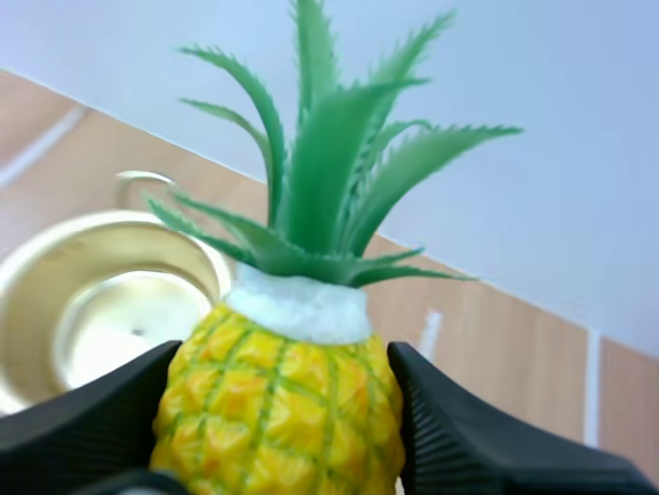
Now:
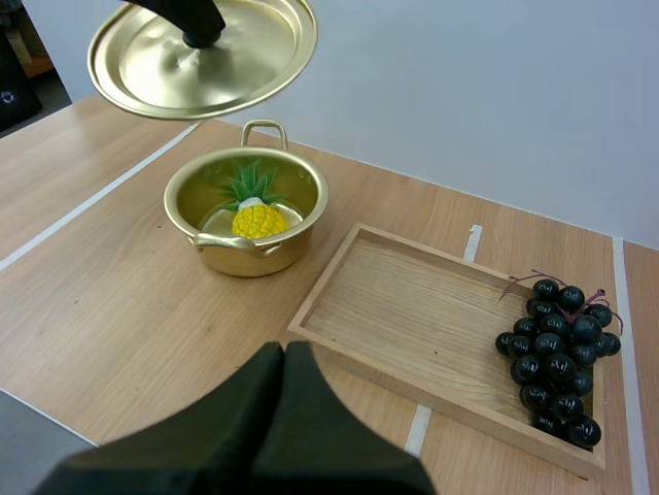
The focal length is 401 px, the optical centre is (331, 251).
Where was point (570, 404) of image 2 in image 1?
out of view
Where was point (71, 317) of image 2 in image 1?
out of view
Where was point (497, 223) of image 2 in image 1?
[461, 308]
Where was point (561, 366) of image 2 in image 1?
out of view
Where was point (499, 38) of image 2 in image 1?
[503, 103]
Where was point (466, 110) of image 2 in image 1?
[441, 176]
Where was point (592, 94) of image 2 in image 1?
[612, 196]
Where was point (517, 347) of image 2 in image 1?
out of view
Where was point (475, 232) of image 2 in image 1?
[432, 324]
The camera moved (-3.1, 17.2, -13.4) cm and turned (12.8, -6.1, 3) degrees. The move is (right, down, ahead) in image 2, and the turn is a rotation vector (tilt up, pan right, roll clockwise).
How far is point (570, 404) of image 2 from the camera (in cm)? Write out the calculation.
Match in image 1: out of view, so can't triangulate
Estimated depth ≈ 28.1 cm
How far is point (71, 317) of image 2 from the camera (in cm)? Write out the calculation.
Match in image 1: out of view, so can't triangulate
Estimated depth ≈ 37.6 cm
